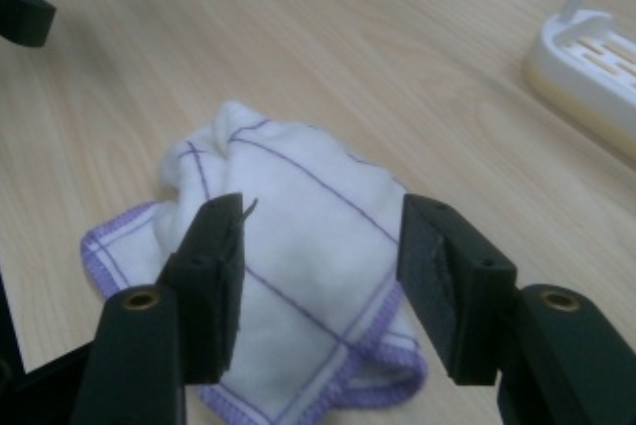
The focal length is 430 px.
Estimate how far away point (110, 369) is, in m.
0.054
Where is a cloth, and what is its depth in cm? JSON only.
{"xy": [327, 355], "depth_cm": 13.6}
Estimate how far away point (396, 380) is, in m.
0.150
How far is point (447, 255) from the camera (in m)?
0.079
